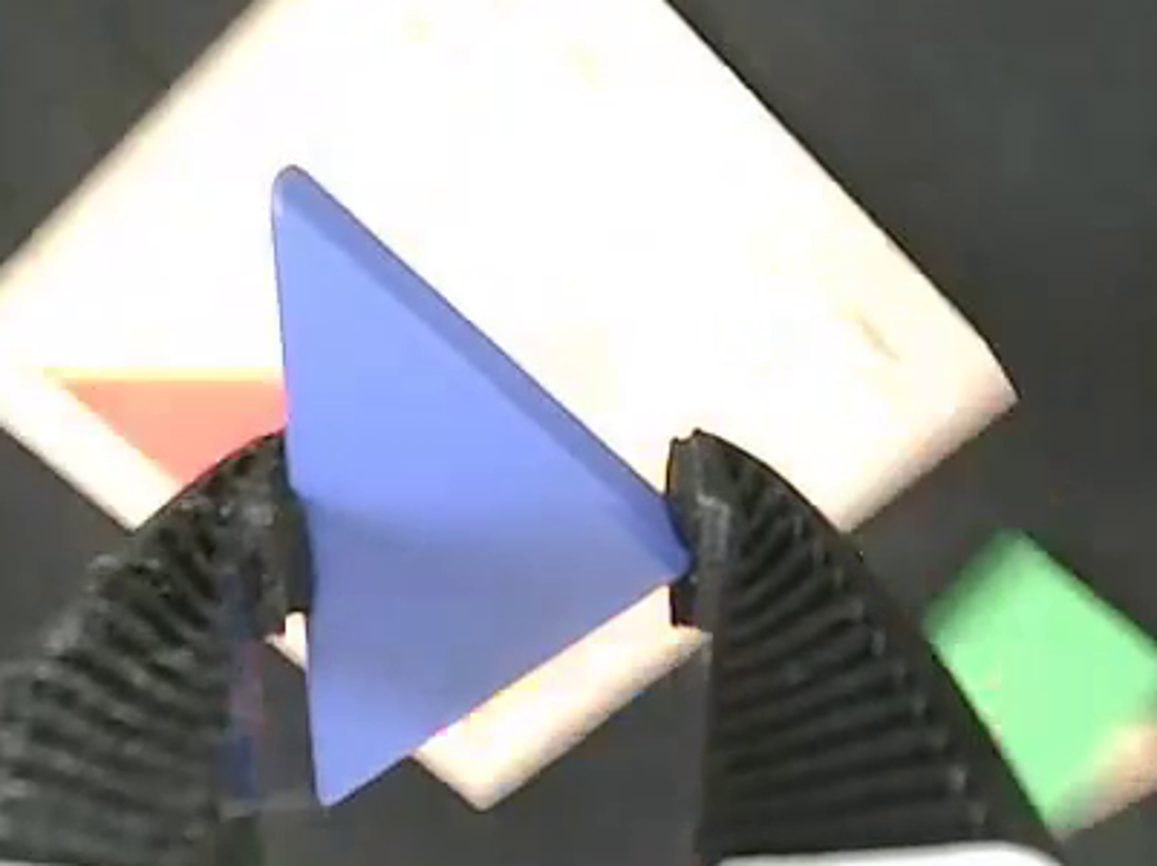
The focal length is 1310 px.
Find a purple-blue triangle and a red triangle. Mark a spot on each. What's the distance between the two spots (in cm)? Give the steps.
Purple-blue triangle: at (419, 549), depth ≈ 12.0 cm
Red triangle: at (183, 420), depth ≈ 21.3 cm
Offset across the image ≈ 4.6 cm
Depth offset = 21.3 − 12.0 = 9.3 cm
Distance = √(offset across the image² + depth offset²) = √(4.6² + 9.3²) = 10.4 cm
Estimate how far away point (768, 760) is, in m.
0.089
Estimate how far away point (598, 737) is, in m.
0.243
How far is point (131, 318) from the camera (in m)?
0.207
